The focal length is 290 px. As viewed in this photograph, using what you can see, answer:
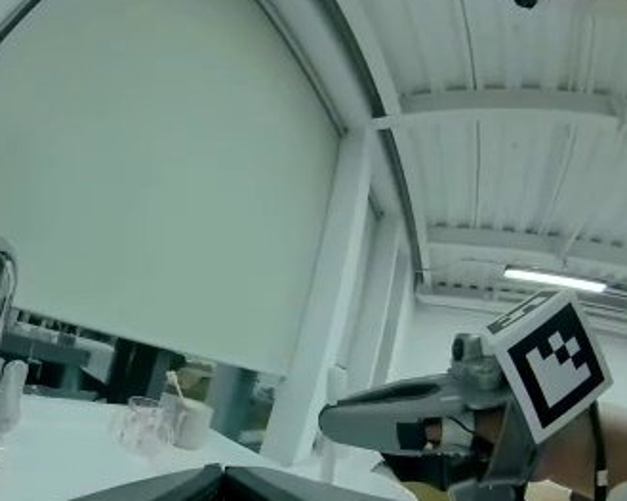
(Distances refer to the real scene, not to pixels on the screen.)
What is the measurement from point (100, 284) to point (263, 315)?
0.746m

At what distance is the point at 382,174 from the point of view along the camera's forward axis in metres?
2.502

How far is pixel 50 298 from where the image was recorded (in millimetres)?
452

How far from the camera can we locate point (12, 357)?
2.115 ft

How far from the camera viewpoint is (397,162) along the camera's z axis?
2.672 m

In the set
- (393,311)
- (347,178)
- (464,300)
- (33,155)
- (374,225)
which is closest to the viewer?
(33,155)

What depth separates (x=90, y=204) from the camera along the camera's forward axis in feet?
1.847

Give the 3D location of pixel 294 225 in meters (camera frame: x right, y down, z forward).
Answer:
(-0.090, -0.122, 1.459)

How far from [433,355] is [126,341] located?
174.86 inches

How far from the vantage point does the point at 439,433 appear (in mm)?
166

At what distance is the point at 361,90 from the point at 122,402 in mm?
2169

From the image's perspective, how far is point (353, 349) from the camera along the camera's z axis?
241.4cm

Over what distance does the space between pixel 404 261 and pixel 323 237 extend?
211.8 centimetres

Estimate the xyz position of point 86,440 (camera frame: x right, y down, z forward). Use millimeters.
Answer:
(-353, 296, 293)

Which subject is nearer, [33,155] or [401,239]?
[33,155]

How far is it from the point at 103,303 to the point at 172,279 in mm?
231

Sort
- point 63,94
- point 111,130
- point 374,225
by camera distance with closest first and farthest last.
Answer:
point 63,94, point 111,130, point 374,225

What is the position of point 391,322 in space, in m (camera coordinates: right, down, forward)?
(0.903, 0.779, 3.294)

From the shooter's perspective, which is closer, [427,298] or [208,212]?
[208,212]

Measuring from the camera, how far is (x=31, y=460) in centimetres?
18.3

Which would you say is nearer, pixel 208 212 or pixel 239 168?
pixel 208 212

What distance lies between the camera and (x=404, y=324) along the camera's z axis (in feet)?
12.484

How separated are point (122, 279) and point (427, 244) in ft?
11.330
